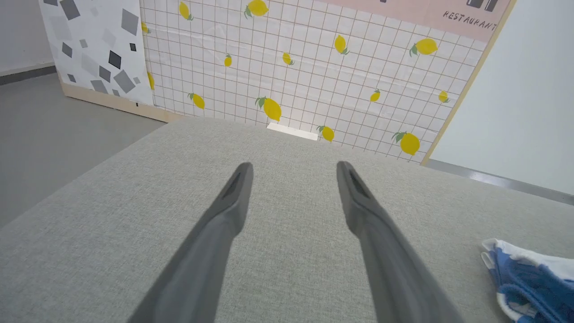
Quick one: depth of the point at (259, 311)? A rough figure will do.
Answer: ~16 centimeters
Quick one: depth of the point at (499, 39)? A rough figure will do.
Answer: ~79 centimeters
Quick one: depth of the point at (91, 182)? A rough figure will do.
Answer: ~26 centimeters
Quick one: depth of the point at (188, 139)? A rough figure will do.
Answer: ~37 centimeters
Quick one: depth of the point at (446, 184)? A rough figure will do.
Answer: ~37 centimeters
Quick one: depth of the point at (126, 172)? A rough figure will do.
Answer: ~28 centimeters
